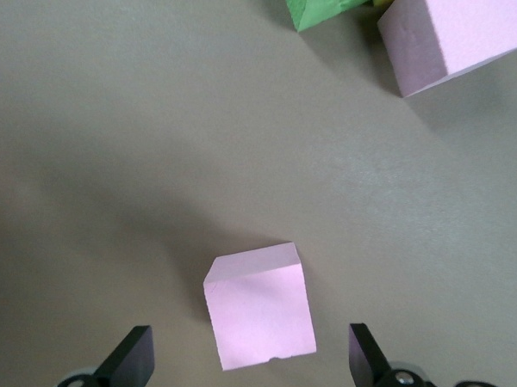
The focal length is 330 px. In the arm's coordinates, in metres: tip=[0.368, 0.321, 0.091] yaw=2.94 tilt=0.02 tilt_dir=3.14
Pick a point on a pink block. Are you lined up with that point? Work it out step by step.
Pink block: at (255, 288)
Going straight down, the gripper lands at: (253, 299)
Error right in the picture ≈ 0.001 m
Error up in the picture ≈ 0.006 m
Picture right, in the arm's axes = (cos(yaw), sin(yaw)) = (cos(2.94), sin(2.94)) = (-0.980, 0.200)
Picture up, in the arm's axes = (-sin(yaw), cos(yaw)) = (-0.200, -0.980)
Move = error right × picture right + error up × picture up = 0.001 × (-0.980, 0.200) + 0.006 × (-0.200, -0.980) = (-0.002, -0.006) m
New position = tip + move = (0.368, 0.321) + (-0.002, -0.006) = (0.366, 0.315) m
Length of the move = √((-0.002)² + (-0.006)²) = 0.006 m
Lined up (within 0.02 m)? 0.006 < 0.02, so yes
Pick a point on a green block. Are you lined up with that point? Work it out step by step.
Green block: at (308, 13)
Going straight down, the gripper lands at: (253, 299)
Error right in the picture ≈ 0.038 m
Error up in the picture ≈ 0.178 m
Picture right, in the arm's axes = (cos(yaw), sin(yaw)) = (cos(2.94), sin(2.94)) = (-0.980, 0.200)
Picture up, in the arm's axes = (-sin(yaw), cos(yaw)) = (-0.200, -0.980)
Move = error right × picture right + error up × picture up = 0.038 × (-0.980, 0.200) + 0.178 × (-0.200, -0.980) = (-0.073, -0.167) m
New position = tip + move = (0.368, 0.321) + (-0.073, -0.167) = (0.295, 0.154) m
Length of the move = √((-0.073)² + (-0.167)²) = 0.182 m
Lined up (within 0.02 m)? 0.182 ≥ 0.02, so no
